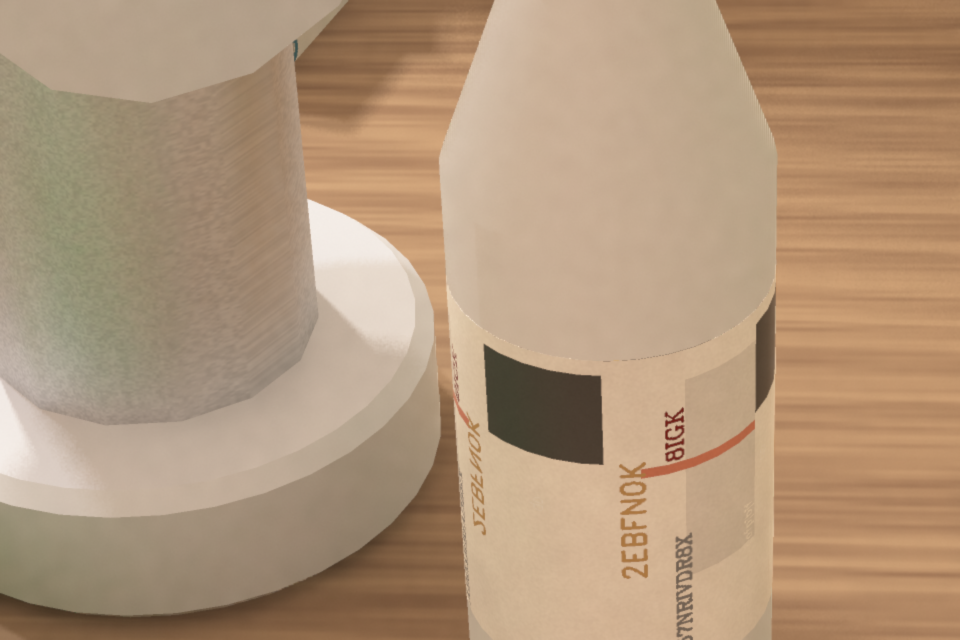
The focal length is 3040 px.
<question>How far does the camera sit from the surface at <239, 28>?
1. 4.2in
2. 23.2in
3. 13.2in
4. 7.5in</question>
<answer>2. 23.2in</answer>
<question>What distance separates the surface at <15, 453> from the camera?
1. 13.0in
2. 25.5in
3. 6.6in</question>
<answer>2. 25.5in</answer>
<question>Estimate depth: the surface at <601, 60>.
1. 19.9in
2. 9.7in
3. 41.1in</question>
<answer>1. 19.9in</answer>
